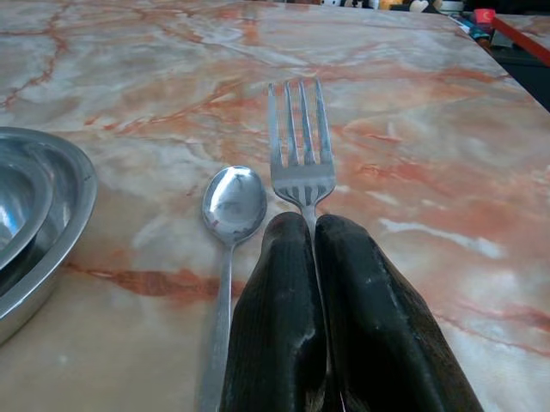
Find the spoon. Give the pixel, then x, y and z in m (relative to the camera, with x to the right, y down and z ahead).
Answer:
[232, 206], at (-0.025, 0.002, 0.210)

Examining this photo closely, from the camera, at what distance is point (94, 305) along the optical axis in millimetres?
170

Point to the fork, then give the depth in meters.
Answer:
(303, 181), 0.129 meters

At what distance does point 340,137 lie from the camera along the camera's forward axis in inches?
11.88

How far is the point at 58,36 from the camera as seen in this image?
0.498 meters

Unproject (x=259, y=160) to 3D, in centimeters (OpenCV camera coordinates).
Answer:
(-1.1, -3.4, 27.2)

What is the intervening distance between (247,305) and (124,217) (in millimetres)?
177

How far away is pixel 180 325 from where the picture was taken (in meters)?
0.164

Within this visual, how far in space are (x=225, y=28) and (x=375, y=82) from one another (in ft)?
0.925

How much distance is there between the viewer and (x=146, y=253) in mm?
196

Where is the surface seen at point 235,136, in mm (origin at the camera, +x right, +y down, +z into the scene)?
(-34, -57, 298)

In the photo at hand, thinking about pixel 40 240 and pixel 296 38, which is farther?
pixel 296 38

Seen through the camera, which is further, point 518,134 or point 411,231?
point 518,134

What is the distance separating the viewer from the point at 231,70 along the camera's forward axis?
414 millimetres

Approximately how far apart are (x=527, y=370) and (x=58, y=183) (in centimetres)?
23.9

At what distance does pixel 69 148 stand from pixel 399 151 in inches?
9.41

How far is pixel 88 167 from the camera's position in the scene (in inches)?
7.13

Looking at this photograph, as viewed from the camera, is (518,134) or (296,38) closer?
(518,134)

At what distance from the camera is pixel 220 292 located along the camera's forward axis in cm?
17.8
